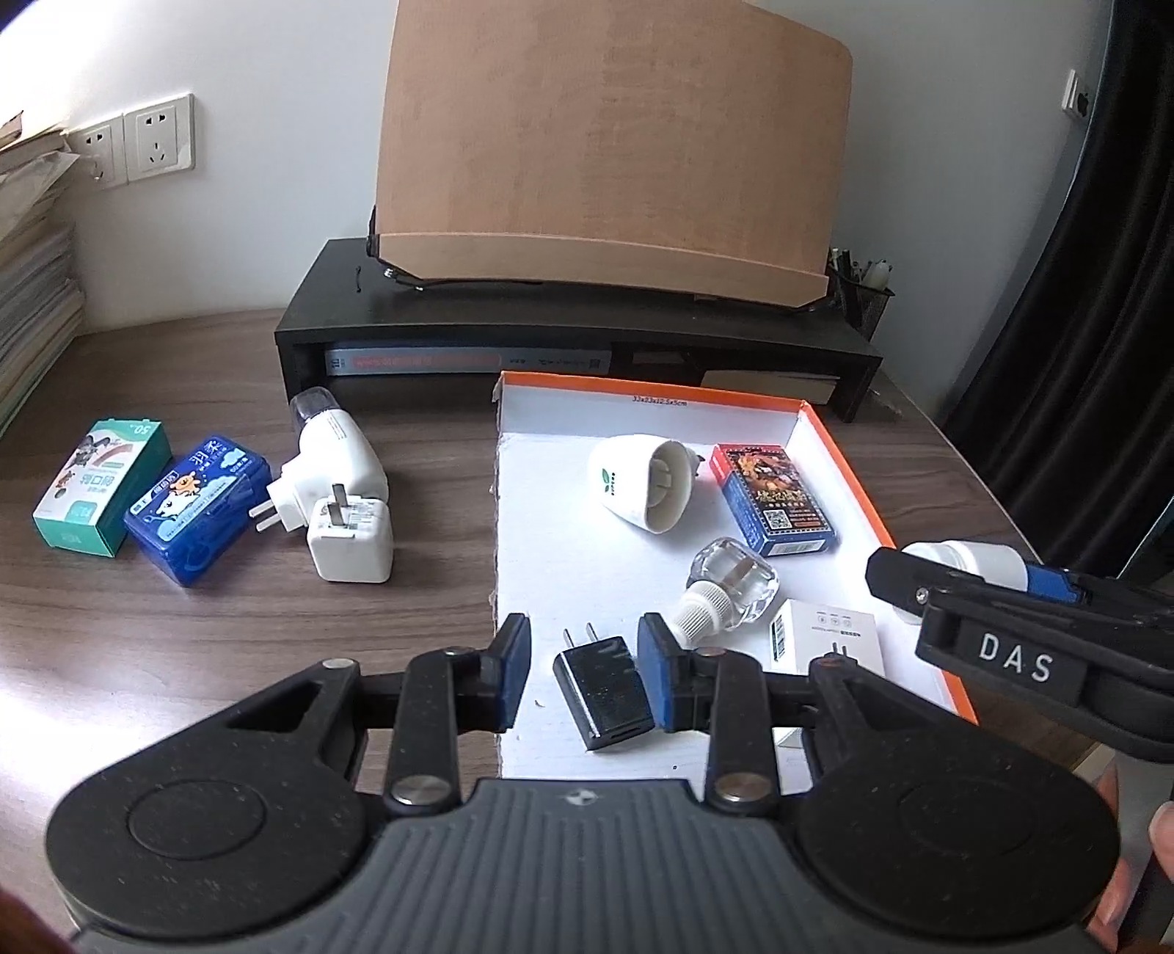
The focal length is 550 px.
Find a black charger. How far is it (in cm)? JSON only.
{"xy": [603, 690], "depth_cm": 23.1}
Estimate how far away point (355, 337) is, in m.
0.328
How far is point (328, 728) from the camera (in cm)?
7.2
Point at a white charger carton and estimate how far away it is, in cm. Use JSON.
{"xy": [825, 635], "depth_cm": 26.0}
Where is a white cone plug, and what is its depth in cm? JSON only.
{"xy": [642, 481], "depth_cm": 29.0}
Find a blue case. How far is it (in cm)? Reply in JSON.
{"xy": [194, 510], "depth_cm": 24.8}
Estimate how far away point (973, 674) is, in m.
0.099
